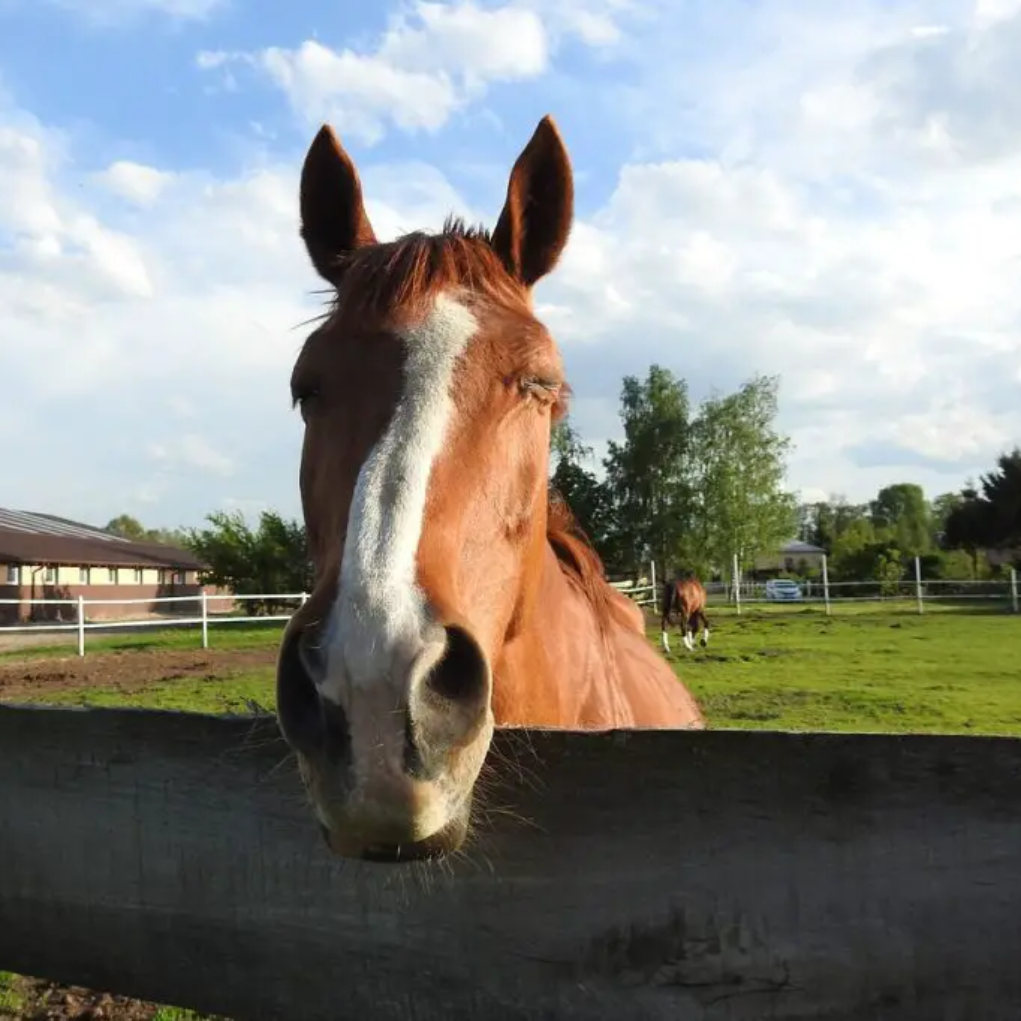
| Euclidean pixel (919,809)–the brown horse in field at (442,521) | 51.7 cm |
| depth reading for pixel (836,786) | 101.7 cm |
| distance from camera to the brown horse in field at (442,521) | 111.2 cm |
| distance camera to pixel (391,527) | 109.2 cm |
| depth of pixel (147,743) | 109.4 cm |
